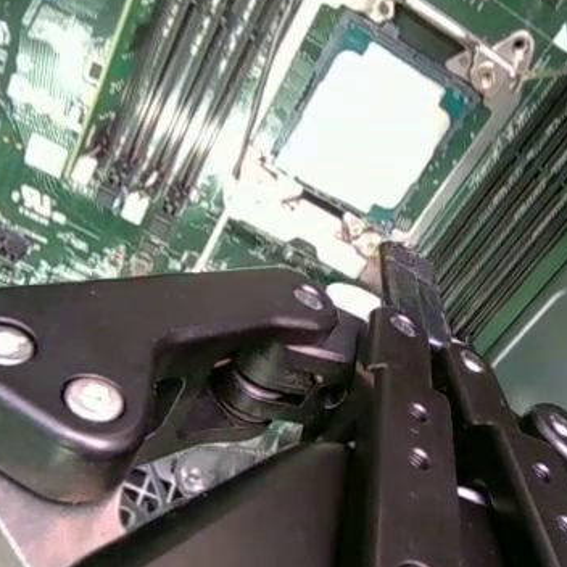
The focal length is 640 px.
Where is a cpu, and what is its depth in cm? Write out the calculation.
Position in the image: (366, 124)
Edge pixels: (331, 195), (406, 66)
Apparent span = √((406 − 331)² + (195 − 66)²) = 149 px
Actual span ≈ 4.9 cm
Distance = focal length × actual span / apparent span = 640 × 4.9 / 149 = 21.0 cm
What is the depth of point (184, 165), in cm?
22.5
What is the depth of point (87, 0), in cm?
20.0
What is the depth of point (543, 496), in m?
0.089
